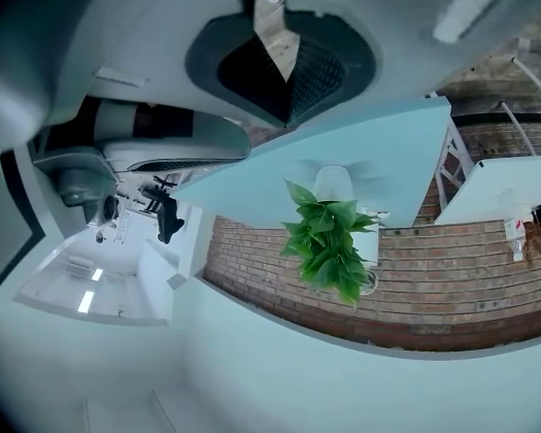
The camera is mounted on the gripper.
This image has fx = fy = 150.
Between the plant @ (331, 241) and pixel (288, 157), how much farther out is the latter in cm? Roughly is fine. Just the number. 4
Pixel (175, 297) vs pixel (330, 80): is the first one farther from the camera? yes
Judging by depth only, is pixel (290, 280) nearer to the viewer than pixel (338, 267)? no
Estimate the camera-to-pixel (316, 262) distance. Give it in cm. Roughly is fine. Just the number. 28
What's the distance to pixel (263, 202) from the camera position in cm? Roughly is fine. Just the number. 66
